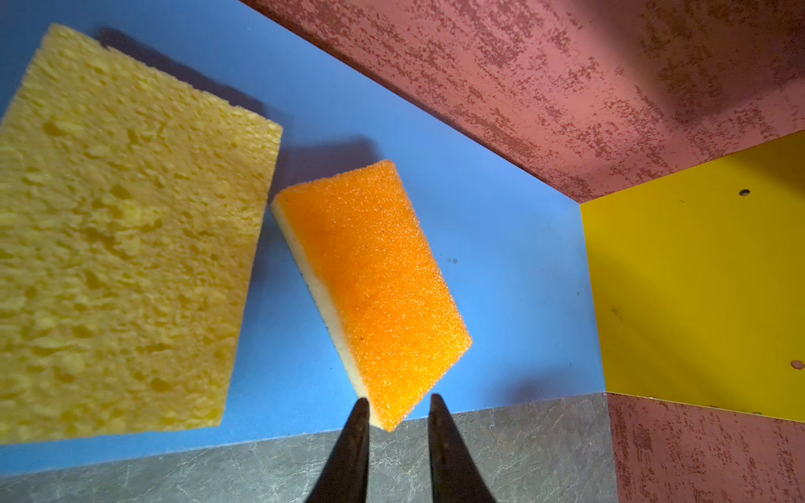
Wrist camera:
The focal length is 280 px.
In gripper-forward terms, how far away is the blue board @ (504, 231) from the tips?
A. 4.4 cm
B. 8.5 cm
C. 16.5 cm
C
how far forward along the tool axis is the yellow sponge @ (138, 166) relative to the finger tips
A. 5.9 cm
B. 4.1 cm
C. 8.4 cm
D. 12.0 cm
B
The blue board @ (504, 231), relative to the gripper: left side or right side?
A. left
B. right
B
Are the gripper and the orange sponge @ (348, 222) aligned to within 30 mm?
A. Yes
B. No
B
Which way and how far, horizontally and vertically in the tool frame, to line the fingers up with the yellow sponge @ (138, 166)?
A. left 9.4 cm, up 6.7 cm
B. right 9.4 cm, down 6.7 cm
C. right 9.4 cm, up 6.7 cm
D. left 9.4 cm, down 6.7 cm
A
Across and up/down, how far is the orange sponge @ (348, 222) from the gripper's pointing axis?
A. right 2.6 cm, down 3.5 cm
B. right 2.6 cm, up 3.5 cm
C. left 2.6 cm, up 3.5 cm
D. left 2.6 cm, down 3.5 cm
C
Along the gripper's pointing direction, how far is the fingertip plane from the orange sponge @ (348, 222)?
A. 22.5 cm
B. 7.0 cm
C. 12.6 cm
B
